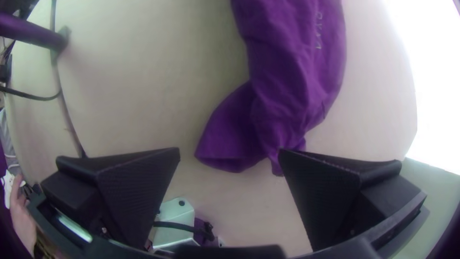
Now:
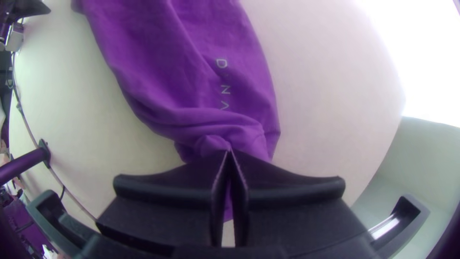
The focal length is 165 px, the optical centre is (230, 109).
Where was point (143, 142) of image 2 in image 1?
[222, 51]
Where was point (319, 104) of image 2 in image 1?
[369, 90]
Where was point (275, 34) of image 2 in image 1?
[349, 23]
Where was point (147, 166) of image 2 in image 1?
[213, 80]
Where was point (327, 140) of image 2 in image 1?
[369, 126]
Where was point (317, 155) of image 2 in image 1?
[361, 137]
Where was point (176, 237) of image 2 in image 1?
on the gripper
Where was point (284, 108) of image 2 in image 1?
[349, 79]
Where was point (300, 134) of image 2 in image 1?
[355, 107]
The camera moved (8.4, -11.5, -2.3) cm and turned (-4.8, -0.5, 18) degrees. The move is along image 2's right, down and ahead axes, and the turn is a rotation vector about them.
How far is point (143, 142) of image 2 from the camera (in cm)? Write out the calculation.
Match in image 1: (222, 51)
Lens distortion: too large to triangulate
Depth ≈ 19.0 cm
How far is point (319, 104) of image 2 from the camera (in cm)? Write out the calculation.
Match in image 1: (369, 90)
Lens distortion: too large to triangulate
Depth ≈ 22.3 cm
